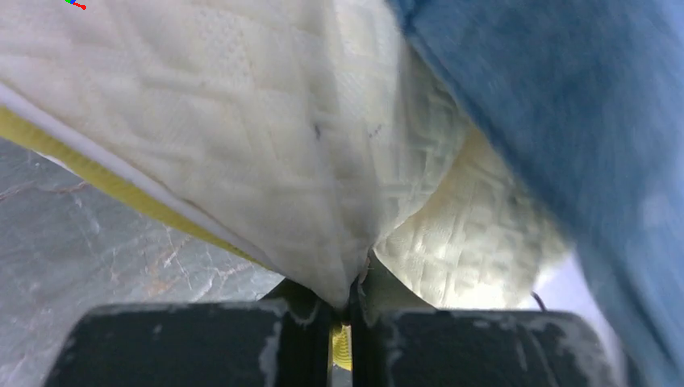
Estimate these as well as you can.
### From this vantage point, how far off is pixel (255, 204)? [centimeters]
9.6 cm from the camera.

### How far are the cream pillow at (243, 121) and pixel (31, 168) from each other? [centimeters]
That's roughly 11.9 cm.

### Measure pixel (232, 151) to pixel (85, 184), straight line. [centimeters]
About 11.4 cm.

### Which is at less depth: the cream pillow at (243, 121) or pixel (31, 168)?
Going with the cream pillow at (243, 121).

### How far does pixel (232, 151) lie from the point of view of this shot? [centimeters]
It's 9.5 cm away.

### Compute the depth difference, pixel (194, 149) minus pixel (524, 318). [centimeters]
Pixel (194, 149) is 6.0 cm farther back.

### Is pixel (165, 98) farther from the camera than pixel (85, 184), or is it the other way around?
Pixel (85, 184) sits farther back.

